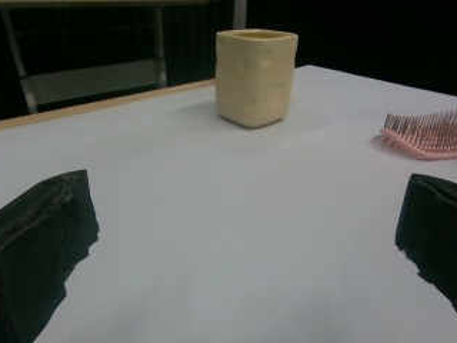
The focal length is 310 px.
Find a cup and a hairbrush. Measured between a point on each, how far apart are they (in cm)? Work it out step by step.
Cup: at (254, 50), depth: about 34.9 cm
Hairbrush: at (443, 135), depth: about 36.7 cm
Offset across the image: about 24.5 cm
Depth offset = 36.7 - 34.9 = 1.8 cm
Distance = sqrt(offset across the image^2 + depth offset^2) = sqrt(24.5^2 + 1.8^2) = 24.6 cm
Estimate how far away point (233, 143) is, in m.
0.367
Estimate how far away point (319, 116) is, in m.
0.453
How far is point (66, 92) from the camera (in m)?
1.662
